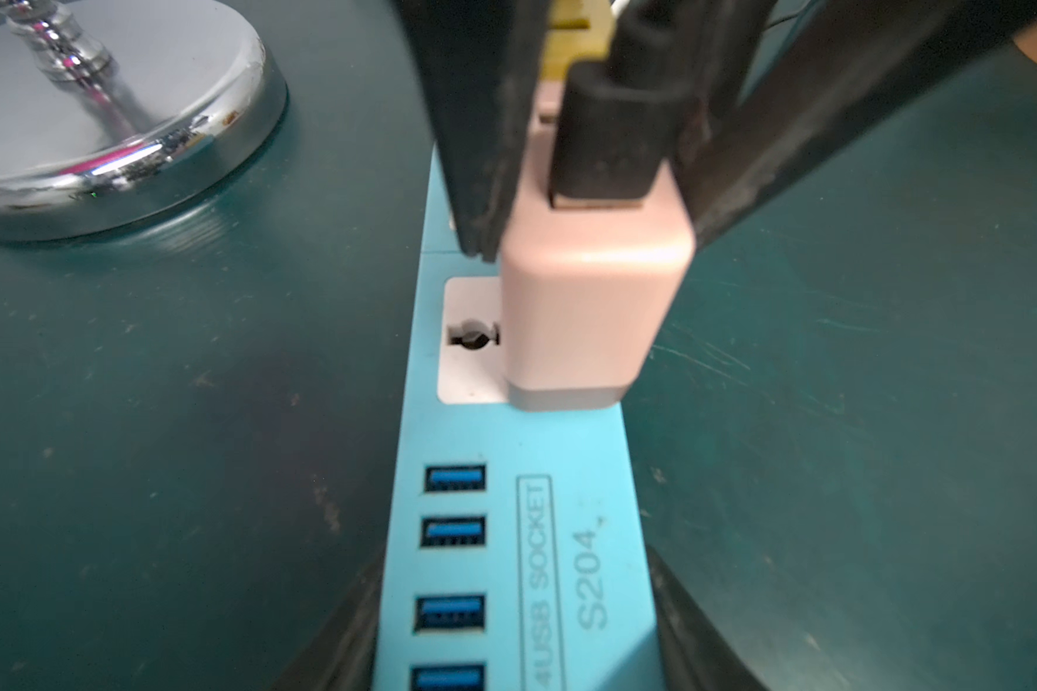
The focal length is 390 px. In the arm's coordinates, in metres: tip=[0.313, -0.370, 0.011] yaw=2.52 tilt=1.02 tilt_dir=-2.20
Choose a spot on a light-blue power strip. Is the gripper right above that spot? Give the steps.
Light-blue power strip: pixel (519, 602)
Where the gripper would land: (520, 567)
Gap right in the picture: about -0.001 m
Gap up in the picture: about -0.008 m
Picture right, in the arm's axes = (cos(yaw), sin(yaw)) = (cos(2.52), sin(2.52)) = (-0.813, 0.582)
Picture up, in the arm's axes = (-sin(yaw), cos(yaw)) = (-0.582, -0.813)
Move = gap right * picture right + gap up * picture up = -0.001 * (-0.813, 0.582) + (-0.008) * (-0.582, -0.813) = (0.005, 0.006) m
New position = tip + move = (0.313, -0.370) + (0.005, 0.006) = (0.318, -0.364) m
Distance to move = sqrt(0.005^2 + 0.006^2) = 0.008 m
Lined up (within 0.02 m)? 0.008 < 0.02, so yes
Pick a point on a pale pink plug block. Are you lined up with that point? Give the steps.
Pale pink plug block: pixel (593, 265)
Where the gripper would land: (520, 567)
Gap right in the picture: about 0.010 m
Gap up in the picture: about 0.032 m
Picture right, in the arm's axes = (cos(yaw), sin(yaw)) = (cos(2.52), sin(2.52)) = (-0.813, 0.582)
Picture up, in the arm's axes = (-sin(yaw), cos(yaw)) = (-0.582, -0.813)
Move = gap right * picture right + gap up * picture up = 0.010 * (-0.813, 0.582) + 0.032 * (-0.582, -0.813) = (-0.027, -0.020) m
New position = tip + move = (0.313, -0.370) + (-0.027, -0.020) = (0.286, -0.390) m
Distance to move = sqrt((-0.027)^2 + (-0.020)^2) = 0.034 m
Lined up (within 0.02 m)? 0.034 >= 0.02, so no
